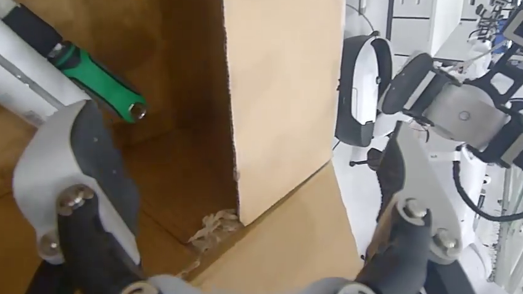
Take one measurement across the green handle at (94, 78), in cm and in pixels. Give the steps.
Actual size ≈ 8.3 cm
Edge pixels: (63, 54), (144, 116)
Size in the image = √((144 - 63)² + (116 - 54)²) = 102 px
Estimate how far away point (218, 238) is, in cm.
16.8
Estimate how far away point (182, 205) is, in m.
0.20
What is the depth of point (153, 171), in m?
0.23
